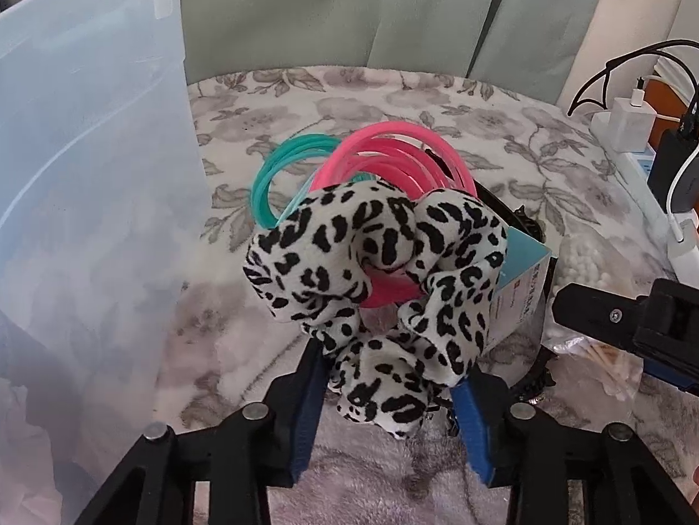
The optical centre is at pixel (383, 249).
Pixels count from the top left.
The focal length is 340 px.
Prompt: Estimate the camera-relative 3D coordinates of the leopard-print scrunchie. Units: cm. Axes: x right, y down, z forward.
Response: (-2.0, 0.2, 8.3)

